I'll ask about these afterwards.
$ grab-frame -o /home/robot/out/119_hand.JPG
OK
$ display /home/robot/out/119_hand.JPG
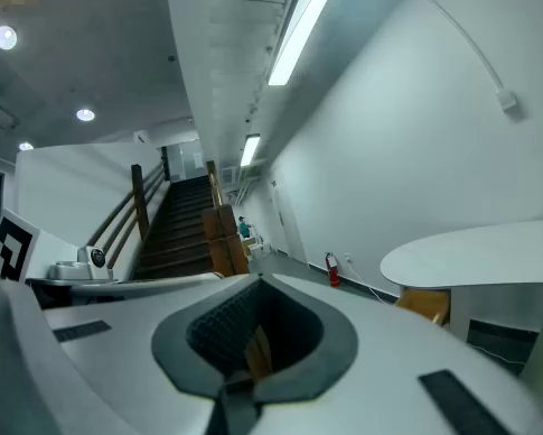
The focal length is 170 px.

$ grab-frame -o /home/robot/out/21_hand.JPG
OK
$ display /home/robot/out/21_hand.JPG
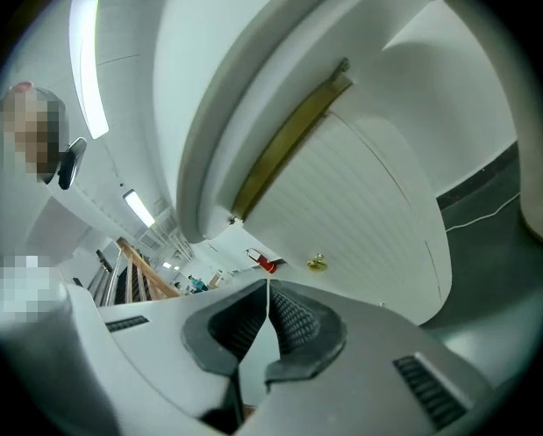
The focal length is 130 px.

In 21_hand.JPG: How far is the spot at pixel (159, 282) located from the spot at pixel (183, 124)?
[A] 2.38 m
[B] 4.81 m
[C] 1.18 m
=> [A] 2.38 m
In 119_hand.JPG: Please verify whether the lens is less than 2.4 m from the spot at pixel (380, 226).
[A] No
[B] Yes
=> [B] Yes
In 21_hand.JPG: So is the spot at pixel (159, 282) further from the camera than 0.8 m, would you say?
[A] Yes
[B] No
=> [A] Yes
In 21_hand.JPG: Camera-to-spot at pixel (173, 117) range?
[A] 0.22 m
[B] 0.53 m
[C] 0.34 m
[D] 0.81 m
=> [D] 0.81 m
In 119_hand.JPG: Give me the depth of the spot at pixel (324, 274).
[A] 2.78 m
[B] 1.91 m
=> [A] 2.78 m
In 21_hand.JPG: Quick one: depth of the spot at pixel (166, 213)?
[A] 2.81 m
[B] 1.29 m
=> [A] 2.81 m
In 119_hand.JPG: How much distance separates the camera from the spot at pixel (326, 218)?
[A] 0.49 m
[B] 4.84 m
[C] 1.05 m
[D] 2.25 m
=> [D] 2.25 m
